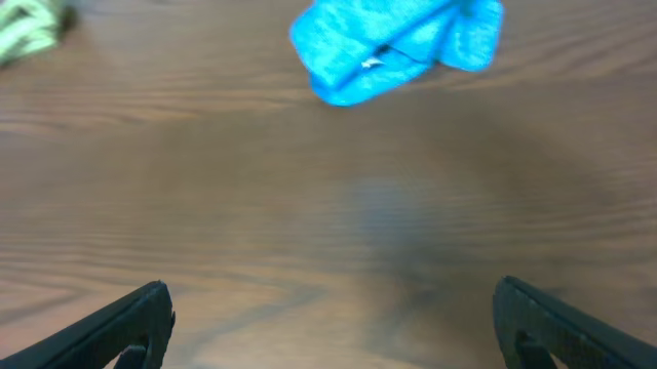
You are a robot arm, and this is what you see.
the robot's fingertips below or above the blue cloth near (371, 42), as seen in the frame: Below.
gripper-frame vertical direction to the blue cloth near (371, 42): Up.
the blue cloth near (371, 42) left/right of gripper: Right.
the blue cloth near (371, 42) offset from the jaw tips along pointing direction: 9.8 inches.
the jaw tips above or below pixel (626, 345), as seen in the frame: Above.
